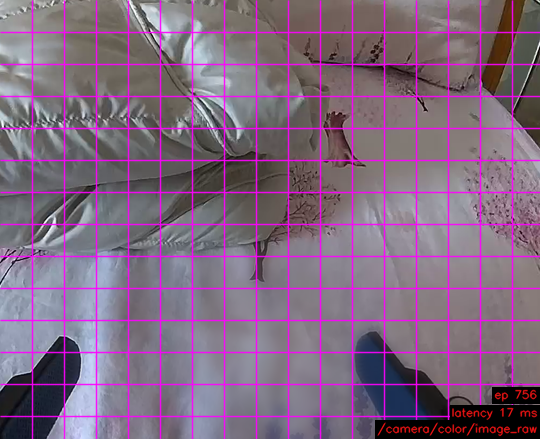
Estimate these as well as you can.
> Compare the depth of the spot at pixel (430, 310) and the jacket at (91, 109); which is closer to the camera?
The jacket at (91, 109).
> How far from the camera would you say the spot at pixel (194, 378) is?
About 14.2 centimeters.
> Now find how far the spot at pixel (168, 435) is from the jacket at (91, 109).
About 14.4 centimeters.
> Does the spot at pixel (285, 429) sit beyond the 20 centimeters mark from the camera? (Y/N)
N.
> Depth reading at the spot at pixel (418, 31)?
About 37.8 centimeters.
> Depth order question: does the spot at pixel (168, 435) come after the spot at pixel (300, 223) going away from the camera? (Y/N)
N.
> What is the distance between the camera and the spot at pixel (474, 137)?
About 36.2 centimeters.
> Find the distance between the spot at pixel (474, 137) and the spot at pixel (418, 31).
About 16.4 centimeters.
